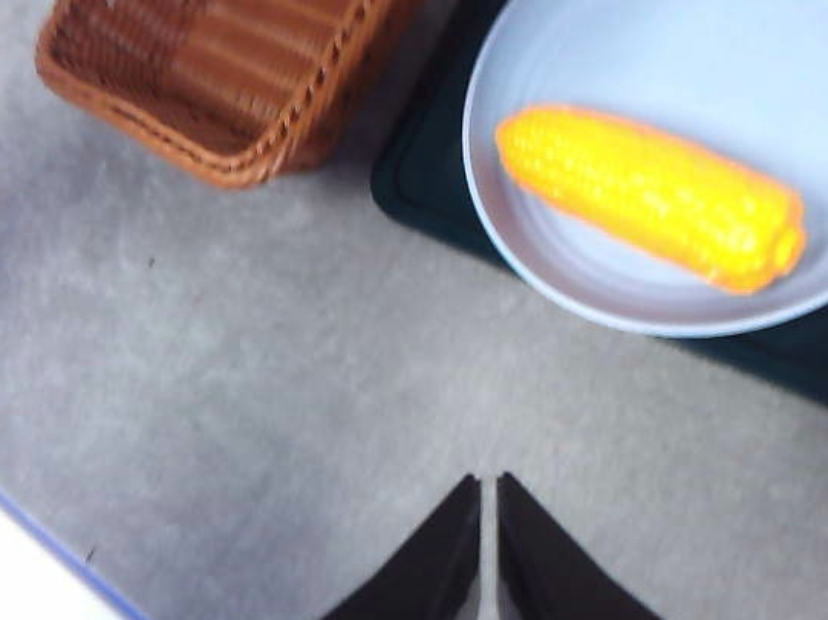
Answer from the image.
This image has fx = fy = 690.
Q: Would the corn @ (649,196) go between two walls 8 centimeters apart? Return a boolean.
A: true
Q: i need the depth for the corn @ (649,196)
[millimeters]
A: 259 millimeters
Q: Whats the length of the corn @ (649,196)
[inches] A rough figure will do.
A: 5 inches
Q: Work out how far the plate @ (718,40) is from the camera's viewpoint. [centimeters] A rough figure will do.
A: 31 centimeters
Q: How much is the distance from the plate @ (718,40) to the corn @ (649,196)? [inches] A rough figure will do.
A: 4 inches
